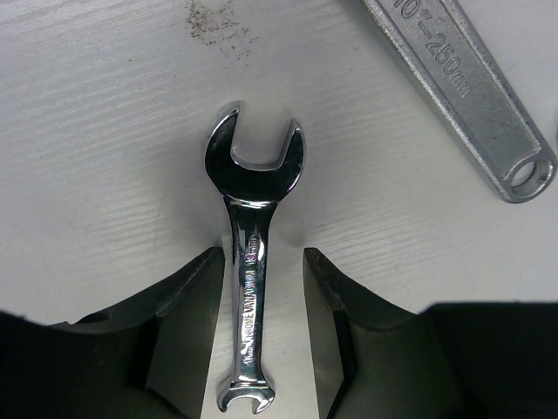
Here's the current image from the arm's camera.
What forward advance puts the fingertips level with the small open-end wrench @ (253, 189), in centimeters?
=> 0.8 cm
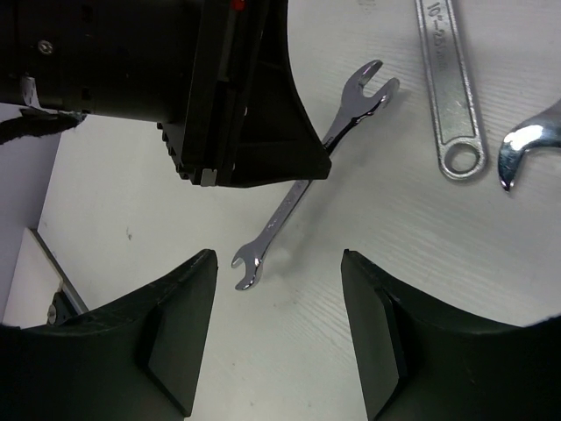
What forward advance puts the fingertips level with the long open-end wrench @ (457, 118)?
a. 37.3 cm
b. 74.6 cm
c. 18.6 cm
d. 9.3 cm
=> d
